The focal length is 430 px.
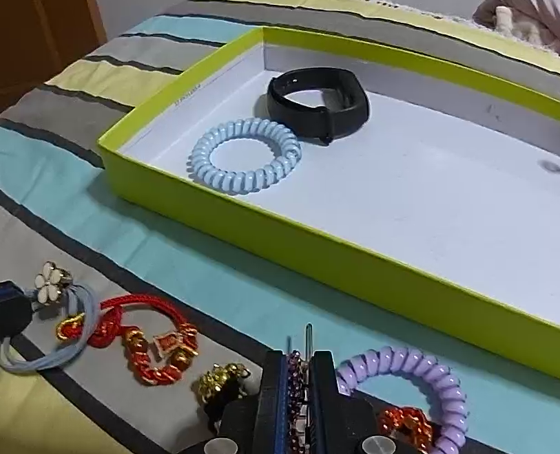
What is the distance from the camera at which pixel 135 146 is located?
0.678 ft

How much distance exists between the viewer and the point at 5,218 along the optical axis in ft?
0.680

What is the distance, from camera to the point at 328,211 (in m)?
0.190

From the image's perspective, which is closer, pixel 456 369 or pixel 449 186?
pixel 456 369

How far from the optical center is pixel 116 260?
0.597 feet

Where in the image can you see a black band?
[317,106]

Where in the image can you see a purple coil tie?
(407, 382)

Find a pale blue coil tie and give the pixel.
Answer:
(245, 155)

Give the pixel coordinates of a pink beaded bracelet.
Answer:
[297, 416]

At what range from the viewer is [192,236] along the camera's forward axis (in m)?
0.187

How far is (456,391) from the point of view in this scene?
0.128 meters

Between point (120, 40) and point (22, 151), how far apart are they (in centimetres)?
16.8

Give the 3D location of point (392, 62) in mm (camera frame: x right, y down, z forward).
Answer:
(68, -102, 240)

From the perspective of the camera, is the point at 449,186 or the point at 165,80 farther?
the point at 165,80

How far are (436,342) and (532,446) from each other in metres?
0.055

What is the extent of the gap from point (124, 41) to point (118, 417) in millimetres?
340

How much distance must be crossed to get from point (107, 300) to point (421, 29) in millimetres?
328

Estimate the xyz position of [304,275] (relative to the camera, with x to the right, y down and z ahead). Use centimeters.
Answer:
(1.0, 1.9, 16.9)

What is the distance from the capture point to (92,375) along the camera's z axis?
145 millimetres

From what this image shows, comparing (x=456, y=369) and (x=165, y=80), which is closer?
(x=456, y=369)

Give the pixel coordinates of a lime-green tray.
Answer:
[366, 244]

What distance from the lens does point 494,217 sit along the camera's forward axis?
0.599 feet
